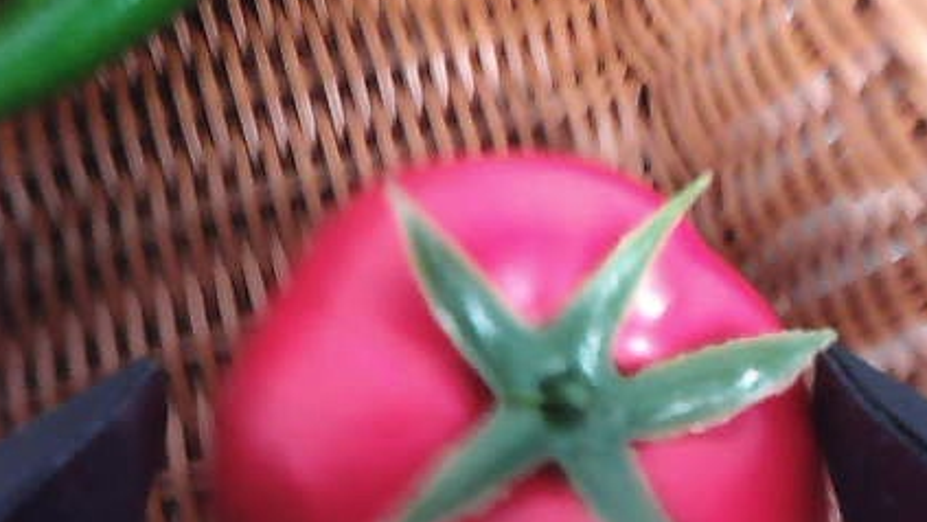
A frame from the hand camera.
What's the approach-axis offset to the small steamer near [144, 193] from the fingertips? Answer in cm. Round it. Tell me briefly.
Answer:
This photo doesn't show any small steamer.
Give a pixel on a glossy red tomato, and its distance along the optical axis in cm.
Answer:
[522, 426], 11 centimetres
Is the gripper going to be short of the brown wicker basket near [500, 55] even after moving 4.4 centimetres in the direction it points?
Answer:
yes
